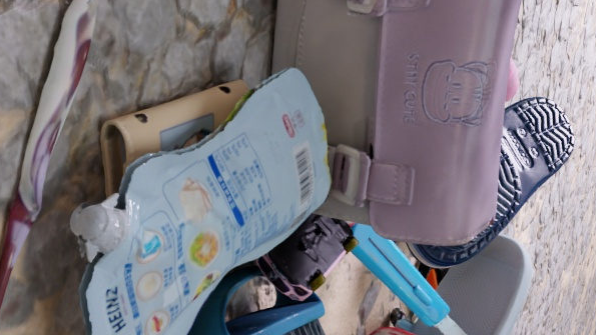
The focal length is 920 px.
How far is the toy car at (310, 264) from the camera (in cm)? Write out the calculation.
Endpoints: (275, 288), (351, 225)
True size ≈ 6.6 cm
Size in pixels = √((351 - 275)² + (288 - 225)²) = 99 px
Distance from the camera = focal length · true size / size in pixels = 920 · 6.6 / 99 = 61.3 cm
